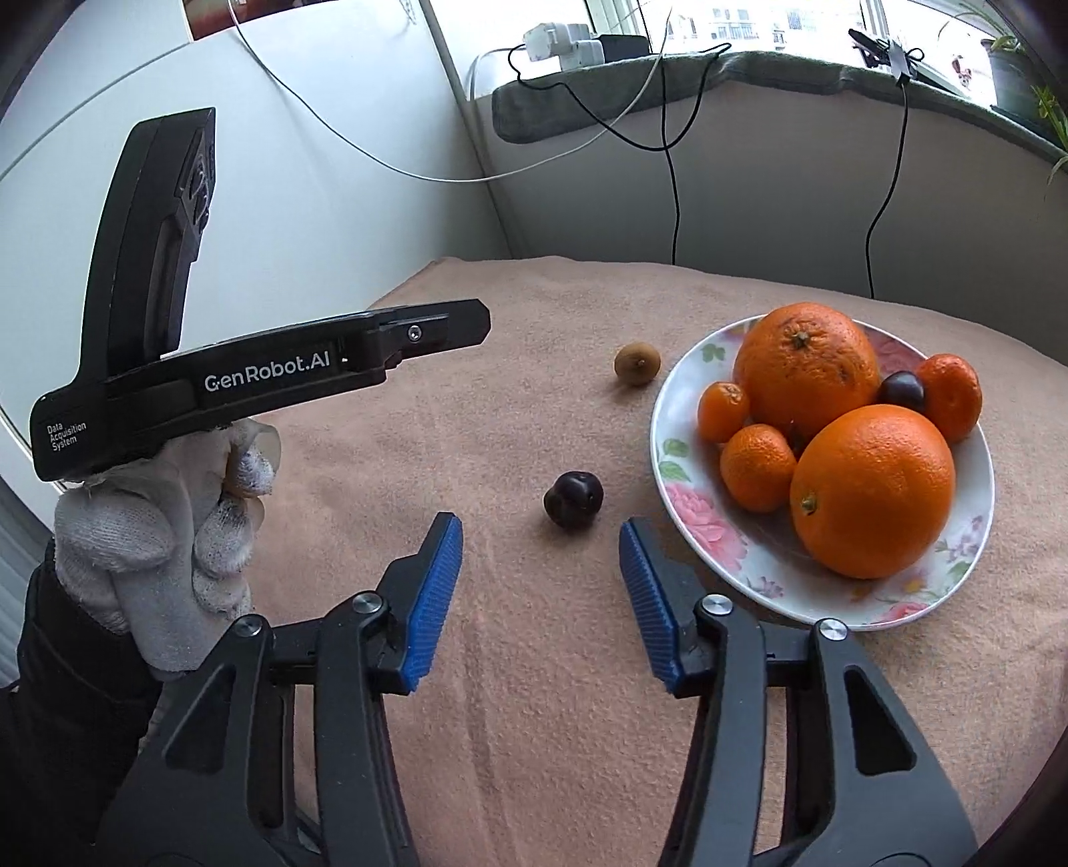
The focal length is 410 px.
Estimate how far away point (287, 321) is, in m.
0.342
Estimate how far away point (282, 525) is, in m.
0.236
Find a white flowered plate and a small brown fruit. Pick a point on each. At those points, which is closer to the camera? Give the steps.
White flowered plate: at (758, 552), depth ≈ 13.4 cm
Small brown fruit: at (639, 359), depth ≈ 22.9 cm
Depths: 13.4 < 22.9
Answer: white flowered plate
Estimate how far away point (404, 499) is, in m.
0.228
